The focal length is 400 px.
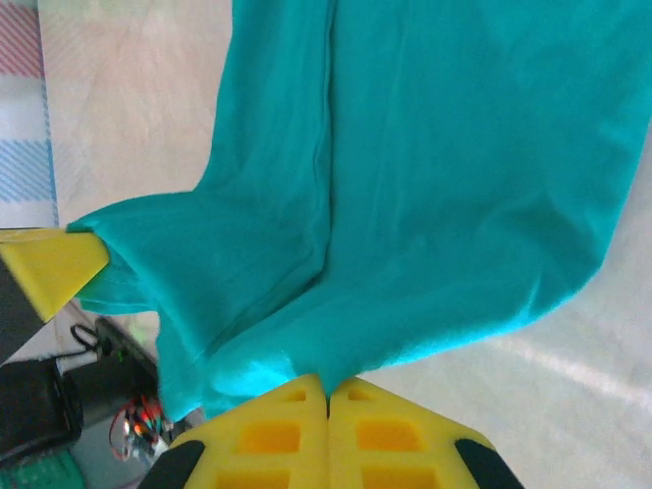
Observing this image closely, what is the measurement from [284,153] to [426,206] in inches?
3.57

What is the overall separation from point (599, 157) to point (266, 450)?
0.439ft

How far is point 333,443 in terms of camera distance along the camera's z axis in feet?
0.207

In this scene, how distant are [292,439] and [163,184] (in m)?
0.310

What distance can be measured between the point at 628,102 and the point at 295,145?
0.476ft

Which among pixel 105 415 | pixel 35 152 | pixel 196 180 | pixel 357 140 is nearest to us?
pixel 357 140

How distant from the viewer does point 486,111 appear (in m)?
0.152

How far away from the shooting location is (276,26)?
8.66 inches

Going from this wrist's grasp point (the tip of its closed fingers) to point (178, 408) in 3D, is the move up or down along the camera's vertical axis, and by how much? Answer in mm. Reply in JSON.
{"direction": "down", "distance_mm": 39}

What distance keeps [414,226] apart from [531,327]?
0.204ft

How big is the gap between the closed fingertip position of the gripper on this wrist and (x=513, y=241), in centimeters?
9.5

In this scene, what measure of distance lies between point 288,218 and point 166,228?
0.065 m

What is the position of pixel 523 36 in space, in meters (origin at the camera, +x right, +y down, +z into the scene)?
(0.072, -0.074, 0.141)

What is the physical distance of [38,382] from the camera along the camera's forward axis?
1.174 ft

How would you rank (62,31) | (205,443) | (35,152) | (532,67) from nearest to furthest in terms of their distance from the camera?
1. (205,443)
2. (532,67)
3. (62,31)
4. (35,152)

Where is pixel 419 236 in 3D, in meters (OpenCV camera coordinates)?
(0.043, -0.004, 0.177)

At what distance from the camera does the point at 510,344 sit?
0.164 metres

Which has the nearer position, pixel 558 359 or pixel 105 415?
pixel 558 359

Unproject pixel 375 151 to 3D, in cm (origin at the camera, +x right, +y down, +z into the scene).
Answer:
(2.6, -4.5, 18.9)

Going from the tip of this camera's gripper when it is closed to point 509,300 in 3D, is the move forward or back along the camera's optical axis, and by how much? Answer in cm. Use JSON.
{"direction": "forward", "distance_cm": 5.0}

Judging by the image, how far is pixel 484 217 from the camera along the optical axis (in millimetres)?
157

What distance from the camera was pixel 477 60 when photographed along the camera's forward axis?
15.1 cm

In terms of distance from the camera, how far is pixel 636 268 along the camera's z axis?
13.2 centimetres

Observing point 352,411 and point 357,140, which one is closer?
point 352,411

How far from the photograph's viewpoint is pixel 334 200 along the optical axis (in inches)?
8.25

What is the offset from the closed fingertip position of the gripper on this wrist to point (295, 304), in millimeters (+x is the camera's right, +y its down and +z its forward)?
(-14, -7, 98)

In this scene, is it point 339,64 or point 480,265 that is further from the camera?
point 339,64
